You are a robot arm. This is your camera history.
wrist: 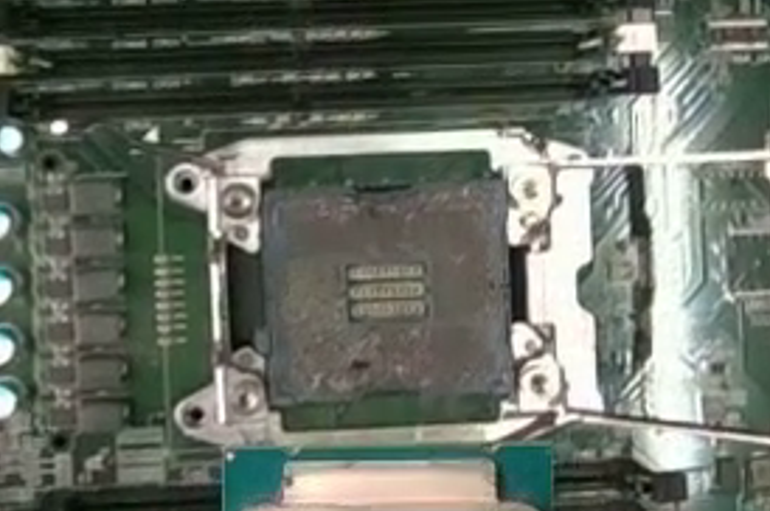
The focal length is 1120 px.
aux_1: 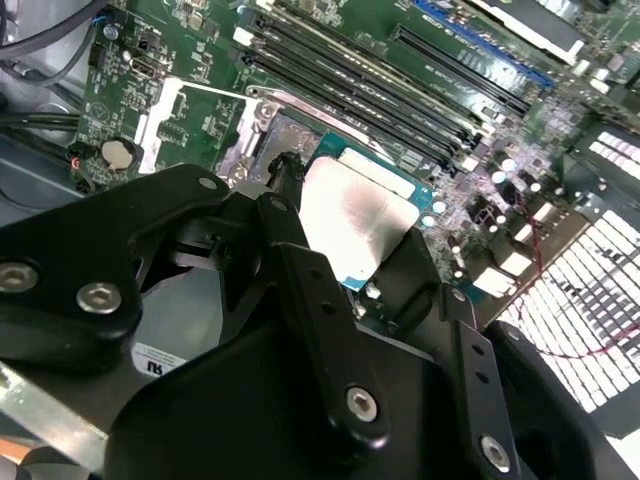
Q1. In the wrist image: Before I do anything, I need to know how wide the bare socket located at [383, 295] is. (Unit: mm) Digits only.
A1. 58

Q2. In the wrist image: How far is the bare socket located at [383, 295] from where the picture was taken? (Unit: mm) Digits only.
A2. 268

